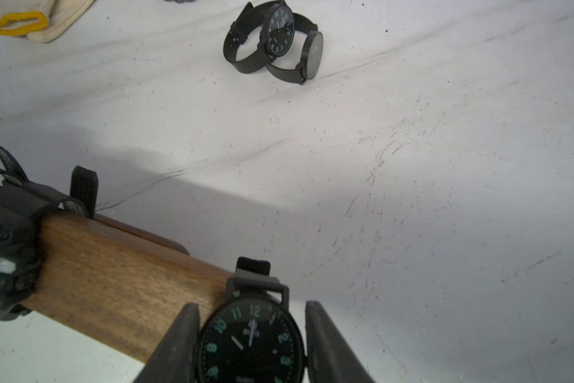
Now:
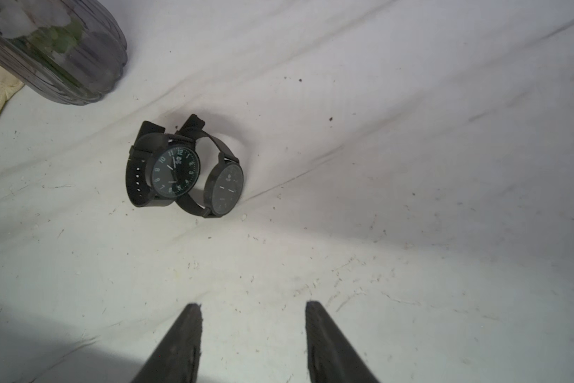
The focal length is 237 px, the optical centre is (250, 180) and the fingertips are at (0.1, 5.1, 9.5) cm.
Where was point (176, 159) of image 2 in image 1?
[283, 21]
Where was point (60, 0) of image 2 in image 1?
out of view
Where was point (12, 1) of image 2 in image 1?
out of view
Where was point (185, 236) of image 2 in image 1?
[267, 100]
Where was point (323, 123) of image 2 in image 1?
[381, 33]
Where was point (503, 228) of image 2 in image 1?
[511, 106]
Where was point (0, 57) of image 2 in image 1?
out of view
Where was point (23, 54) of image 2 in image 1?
out of view
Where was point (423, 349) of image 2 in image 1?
[457, 178]
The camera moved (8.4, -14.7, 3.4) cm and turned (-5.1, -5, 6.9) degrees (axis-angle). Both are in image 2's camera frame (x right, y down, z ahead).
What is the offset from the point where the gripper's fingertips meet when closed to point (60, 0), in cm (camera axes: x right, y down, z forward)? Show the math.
In image 1: out of view, so can't triangulate
Estimated depth: about 18.1 cm
Right of the camera: about -14.5 cm
Down from the camera: about -12.8 cm
From the fingertips = (right, down, depth) - fingertips = (-14.5, -12.8, 18.1) - (0.1, 5.1, 9.5) = (-14.6, -17.9, 8.6) cm
Between the fingers? no
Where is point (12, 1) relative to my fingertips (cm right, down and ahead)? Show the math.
In image 1: out of view, so can't triangulate
Estimated depth: about 16.1 cm
Right of the camera: about -16.2 cm
Down from the camera: about -11.3 cm
From the fingertips = (right, down, depth) - fingertips = (-16.2, -11.3, 16.1) - (0.1, 5.1, 9.5) = (-16.3, -16.4, 6.6) cm
Between the fingers? no
